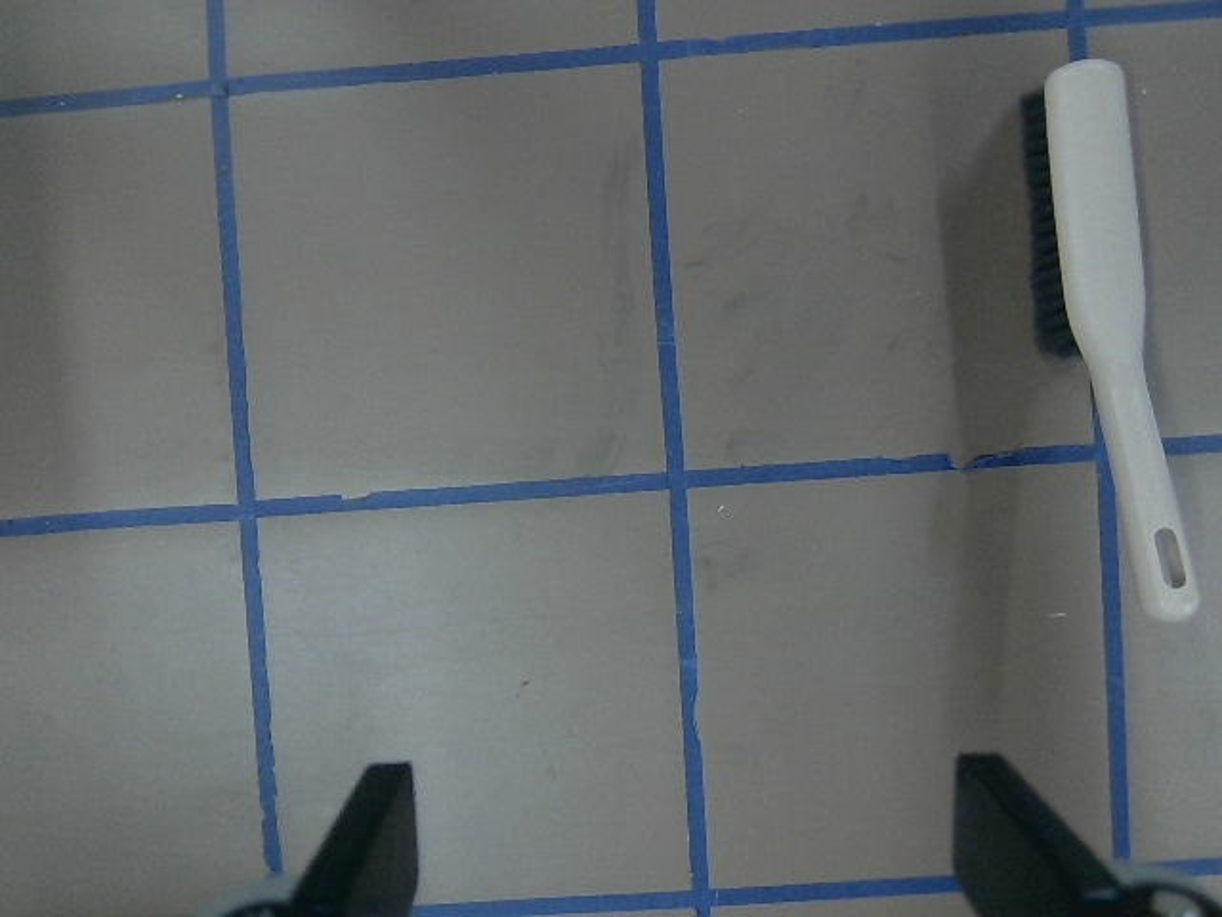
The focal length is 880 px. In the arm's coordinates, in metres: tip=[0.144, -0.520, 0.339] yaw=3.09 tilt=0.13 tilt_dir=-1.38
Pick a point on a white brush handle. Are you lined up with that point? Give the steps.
White brush handle: at (1083, 94)
Spot straight below the gripper: (658, 581)
Offset right in the picture ≈ 0.218 m
Offset up in the picture ≈ 0.249 m
Picture right, in the arm's axes = (cos(yaw), sin(yaw)) = (cos(3.09), sin(3.09)) = (-0.999, 0.052)
Picture up, in the arm's axes = (-sin(yaw), cos(yaw)) = (-0.052, -0.999)
Move = offset right × picture right + offset up × picture up = 0.218 × (-0.999, 0.052) + 0.249 × (-0.052, -0.999) = (-0.231, -0.237) m
Goal = tip + move = (0.144, -0.520) + (-0.231, -0.237) = (-0.087, -0.757) m
Length of the move = √((-0.231)² + (-0.237)²) = 0.331 m
Lined up (within 0.02 m)? 0.331 ≥ 0.02, so no
